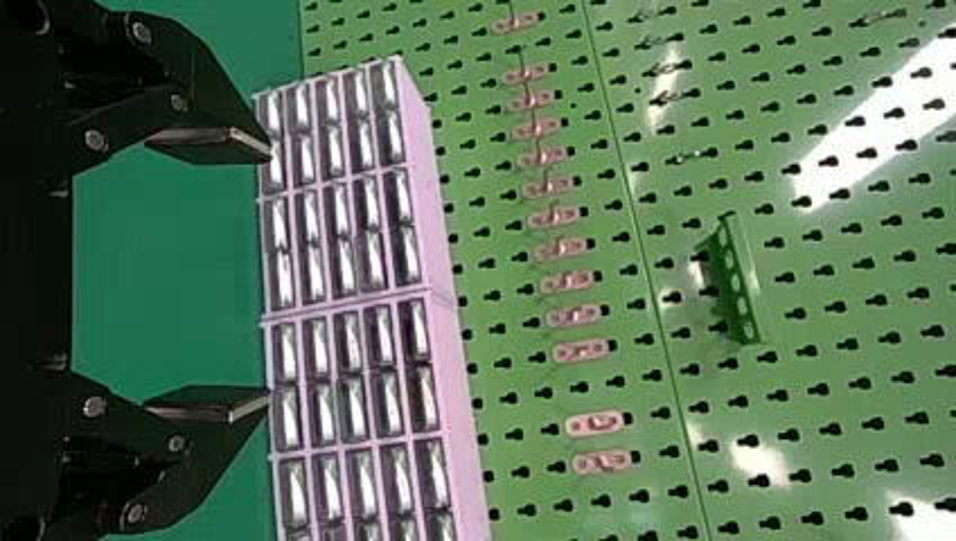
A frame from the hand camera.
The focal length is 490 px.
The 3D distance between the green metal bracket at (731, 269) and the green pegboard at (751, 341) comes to 9.5 cm.
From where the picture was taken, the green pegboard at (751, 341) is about 60.6 cm away.
